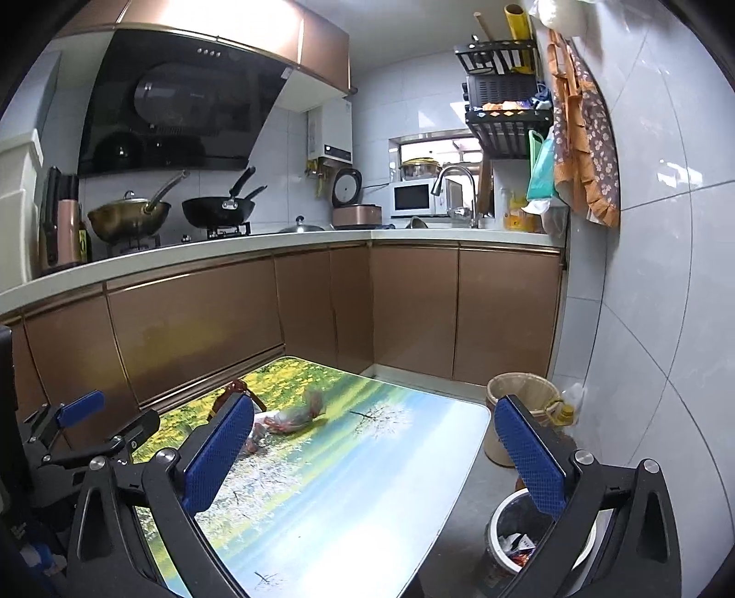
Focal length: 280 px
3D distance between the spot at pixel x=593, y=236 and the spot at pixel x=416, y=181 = 4 ft
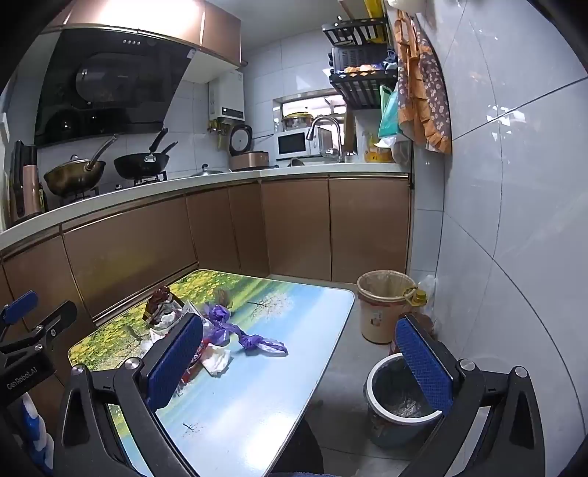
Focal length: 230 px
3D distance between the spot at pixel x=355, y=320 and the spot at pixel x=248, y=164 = 4 ft
